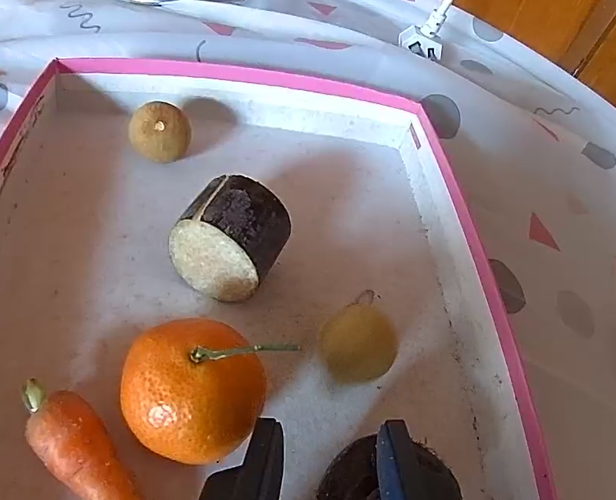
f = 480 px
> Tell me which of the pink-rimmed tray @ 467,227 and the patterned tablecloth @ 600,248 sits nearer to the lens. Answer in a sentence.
Of the pink-rimmed tray @ 467,227 and the patterned tablecloth @ 600,248, the one in front from the camera's view is the pink-rimmed tray.
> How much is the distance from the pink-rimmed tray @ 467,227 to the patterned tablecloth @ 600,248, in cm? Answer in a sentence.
The actual distance between the pink-rimmed tray @ 467,227 and the patterned tablecloth @ 600,248 is close to 15.4 cm.
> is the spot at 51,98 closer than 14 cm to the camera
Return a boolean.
False
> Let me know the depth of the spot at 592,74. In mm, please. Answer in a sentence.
The camera is separated from the spot at 592,74 by 382 mm.
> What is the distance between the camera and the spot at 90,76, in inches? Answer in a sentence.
Relative to the camera, the spot at 90,76 sits at a depth of 7.8 in.
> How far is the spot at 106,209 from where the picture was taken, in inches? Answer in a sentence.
Along the camera's viewing axis, the spot at 106,209 is 7.0 in out.
